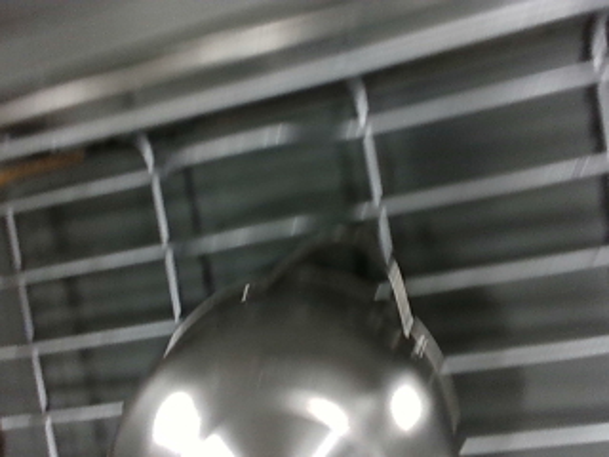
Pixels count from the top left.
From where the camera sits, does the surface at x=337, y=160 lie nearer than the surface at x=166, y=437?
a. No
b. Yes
a
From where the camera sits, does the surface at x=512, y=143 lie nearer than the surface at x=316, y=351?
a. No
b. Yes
a
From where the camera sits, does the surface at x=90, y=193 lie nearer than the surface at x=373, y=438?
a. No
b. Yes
a
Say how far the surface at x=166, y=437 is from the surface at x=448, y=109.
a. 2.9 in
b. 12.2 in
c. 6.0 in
c
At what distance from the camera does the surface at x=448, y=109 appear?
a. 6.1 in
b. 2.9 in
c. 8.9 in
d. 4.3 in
c
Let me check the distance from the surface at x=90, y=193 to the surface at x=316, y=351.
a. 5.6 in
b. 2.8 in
a
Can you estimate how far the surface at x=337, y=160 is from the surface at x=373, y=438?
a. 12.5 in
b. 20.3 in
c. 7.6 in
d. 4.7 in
d
